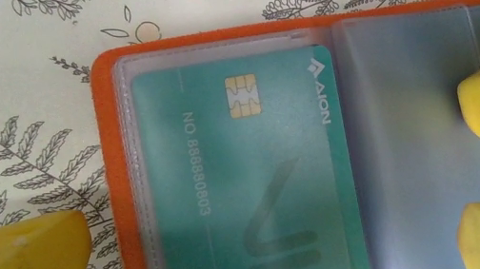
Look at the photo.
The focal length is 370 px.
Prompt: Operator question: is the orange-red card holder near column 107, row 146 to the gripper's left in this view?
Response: Yes.

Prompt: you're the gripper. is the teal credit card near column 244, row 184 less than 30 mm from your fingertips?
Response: Yes.

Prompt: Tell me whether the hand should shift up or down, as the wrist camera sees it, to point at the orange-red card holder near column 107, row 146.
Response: up

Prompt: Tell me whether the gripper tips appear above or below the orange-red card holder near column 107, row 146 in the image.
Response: Below.

